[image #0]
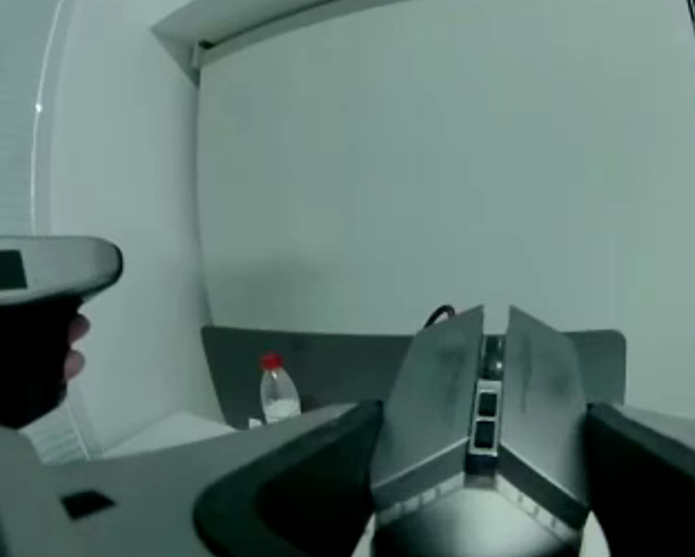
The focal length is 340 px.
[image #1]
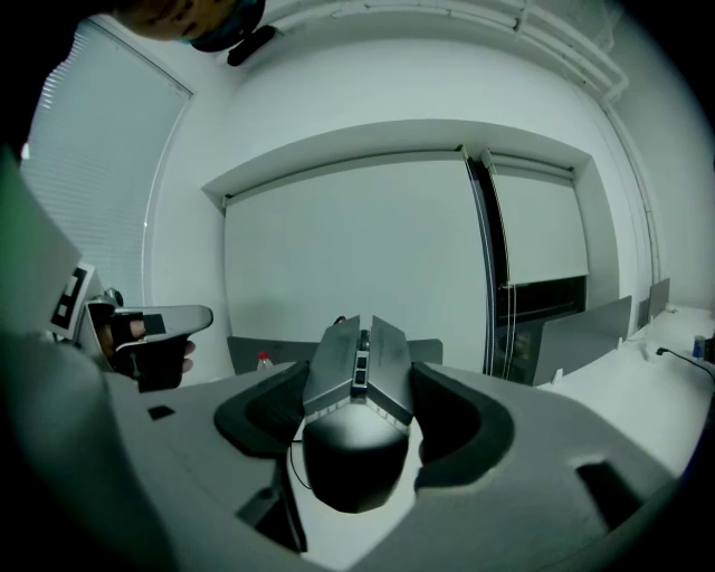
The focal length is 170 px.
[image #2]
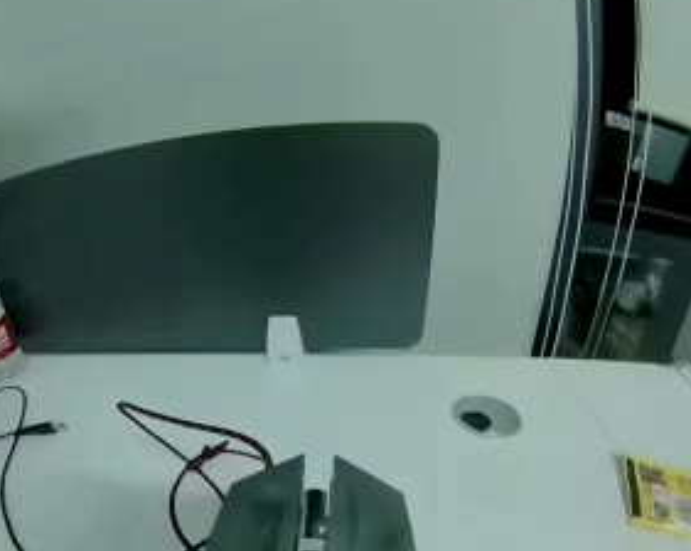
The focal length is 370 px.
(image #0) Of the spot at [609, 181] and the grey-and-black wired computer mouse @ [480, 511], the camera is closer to the grey-and-black wired computer mouse @ [480, 511].
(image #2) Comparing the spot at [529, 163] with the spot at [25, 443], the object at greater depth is the spot at [529, 163].
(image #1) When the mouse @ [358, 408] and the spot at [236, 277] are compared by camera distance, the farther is the spot at [236, 277].
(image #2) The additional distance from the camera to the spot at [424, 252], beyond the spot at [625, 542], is 7.8 inches.
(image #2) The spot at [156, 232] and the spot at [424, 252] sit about 11.1 inches from each other.
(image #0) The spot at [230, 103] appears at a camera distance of 34.4 inches.
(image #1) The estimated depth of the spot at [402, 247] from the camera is 24.6 inches.
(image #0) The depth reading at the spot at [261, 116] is 32.4 inches.
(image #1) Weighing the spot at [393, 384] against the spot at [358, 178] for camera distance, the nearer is the spot at [393, 384].
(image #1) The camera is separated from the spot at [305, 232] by 27.5 inches.
